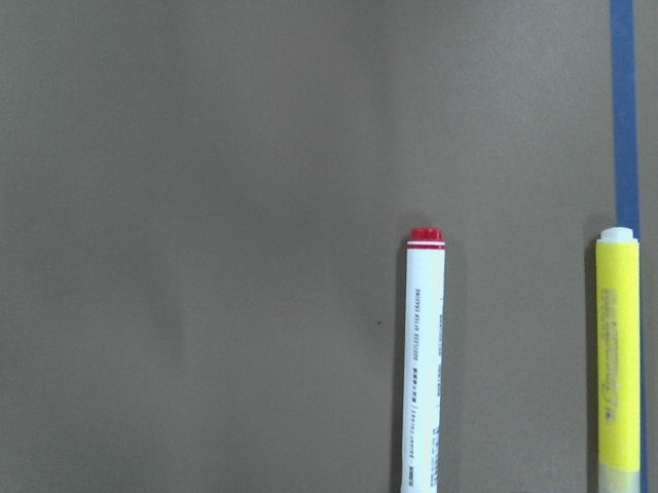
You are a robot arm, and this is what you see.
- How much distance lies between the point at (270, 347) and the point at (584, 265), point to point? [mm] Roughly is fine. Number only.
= 143
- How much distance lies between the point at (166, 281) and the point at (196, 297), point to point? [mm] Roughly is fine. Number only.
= 16
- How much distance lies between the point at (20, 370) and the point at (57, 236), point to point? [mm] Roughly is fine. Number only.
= 64
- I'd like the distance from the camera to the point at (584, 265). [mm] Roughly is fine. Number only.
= 209
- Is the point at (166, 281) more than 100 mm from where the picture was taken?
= yes
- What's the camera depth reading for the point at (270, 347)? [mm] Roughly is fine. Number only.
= 214
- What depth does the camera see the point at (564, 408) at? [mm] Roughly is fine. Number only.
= 210
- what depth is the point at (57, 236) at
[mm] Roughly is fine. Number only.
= 217
